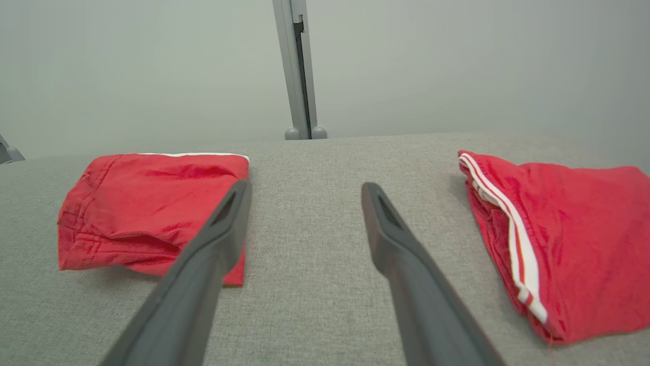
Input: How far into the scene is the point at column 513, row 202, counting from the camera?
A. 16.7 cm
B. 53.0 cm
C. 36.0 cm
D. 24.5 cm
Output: D
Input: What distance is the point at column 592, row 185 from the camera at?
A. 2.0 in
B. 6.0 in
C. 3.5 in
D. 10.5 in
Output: D
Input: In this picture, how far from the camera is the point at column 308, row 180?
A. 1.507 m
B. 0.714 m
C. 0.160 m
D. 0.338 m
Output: D
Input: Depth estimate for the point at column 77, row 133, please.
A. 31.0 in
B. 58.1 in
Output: A
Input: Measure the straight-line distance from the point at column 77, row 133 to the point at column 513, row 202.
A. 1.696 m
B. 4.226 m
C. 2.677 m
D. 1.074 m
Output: D
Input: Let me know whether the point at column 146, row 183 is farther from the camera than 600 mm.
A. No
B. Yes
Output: A
